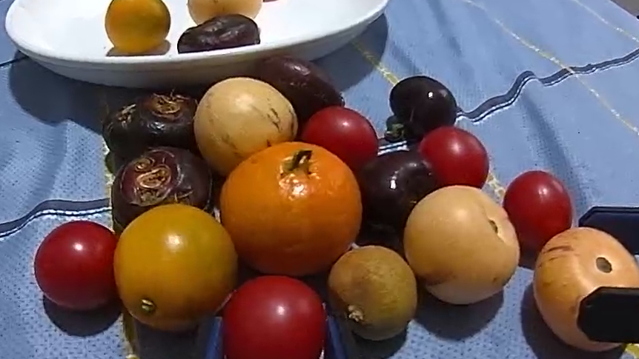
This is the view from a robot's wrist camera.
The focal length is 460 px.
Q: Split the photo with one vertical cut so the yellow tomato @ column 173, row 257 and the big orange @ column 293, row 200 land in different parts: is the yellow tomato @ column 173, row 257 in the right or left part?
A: left
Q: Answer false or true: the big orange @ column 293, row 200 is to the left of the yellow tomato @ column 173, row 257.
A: false
